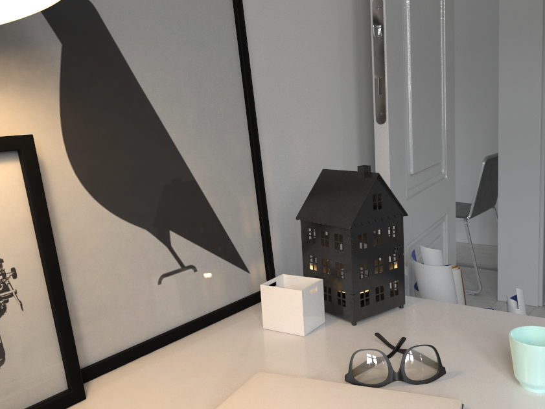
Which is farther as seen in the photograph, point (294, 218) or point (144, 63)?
point (294, 218)

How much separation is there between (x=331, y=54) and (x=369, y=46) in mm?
187

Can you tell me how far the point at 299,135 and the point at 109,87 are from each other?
541 mm

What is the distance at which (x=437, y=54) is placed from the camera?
1616mm

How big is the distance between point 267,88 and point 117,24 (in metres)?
0.41

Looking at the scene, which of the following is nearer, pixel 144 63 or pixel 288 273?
pixel 144 63

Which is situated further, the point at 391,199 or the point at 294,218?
the point at 294,218

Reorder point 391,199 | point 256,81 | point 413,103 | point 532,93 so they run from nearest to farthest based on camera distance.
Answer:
point 391,199, point 256,81, point 413,103, point 532,93

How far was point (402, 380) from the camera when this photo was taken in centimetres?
70

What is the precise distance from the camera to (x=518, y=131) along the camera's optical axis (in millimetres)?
2967

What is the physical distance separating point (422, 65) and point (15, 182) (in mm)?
1114

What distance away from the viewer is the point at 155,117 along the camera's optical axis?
884 mm

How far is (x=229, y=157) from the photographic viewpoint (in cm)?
101

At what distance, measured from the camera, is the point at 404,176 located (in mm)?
1383

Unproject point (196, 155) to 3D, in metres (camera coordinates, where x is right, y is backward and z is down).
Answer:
(-0.12, -0.95, -0.08)

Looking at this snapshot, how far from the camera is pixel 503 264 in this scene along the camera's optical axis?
10.3 feet

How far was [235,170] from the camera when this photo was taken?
102 cm

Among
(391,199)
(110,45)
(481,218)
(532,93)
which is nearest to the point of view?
(110,45)

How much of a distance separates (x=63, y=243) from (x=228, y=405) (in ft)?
1.00

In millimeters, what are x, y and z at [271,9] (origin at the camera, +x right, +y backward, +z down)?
(-2, -1180, -399)

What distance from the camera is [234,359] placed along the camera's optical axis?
815 millimetres

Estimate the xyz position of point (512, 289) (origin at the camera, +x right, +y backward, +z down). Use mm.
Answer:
(1319, -3119, 467)

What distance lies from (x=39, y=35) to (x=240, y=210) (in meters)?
0.43
